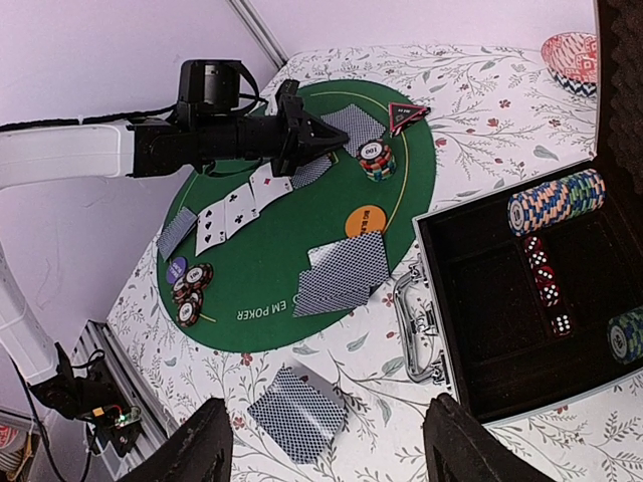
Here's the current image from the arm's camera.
Can you measure pixel (464, 25) to pixel (552, 290)? I need it in inches. Round it. Say it as you would aloud.
seventeen inches
Say the depth of pixel (298, 363). I need it in inches. Round it. Say it as you would aloud.
fourteen inches
Which is the far one, pixel (552, 290) or pixel (463, 233)?
pixel (463, 233)
Order pixel (235, 55) and pixel (343, 142) by distance to the camera: which is closest?
pixel (343, 142)
How far is pixel (464, 25) from where the picture was taken? I need it in inches. Round it. Say it as you would aloud.
seventeen inches
How far from pixel (98, 374) is pixel (463, 233)? I need it in inches. Round it. Say it as you would aloud.
twenty-four inches
What is the Euclidean distance between pixel (298, 363) and pixel (343, 142)? I need it in inches. Round it. Say it as you would aloud.
eleven inches
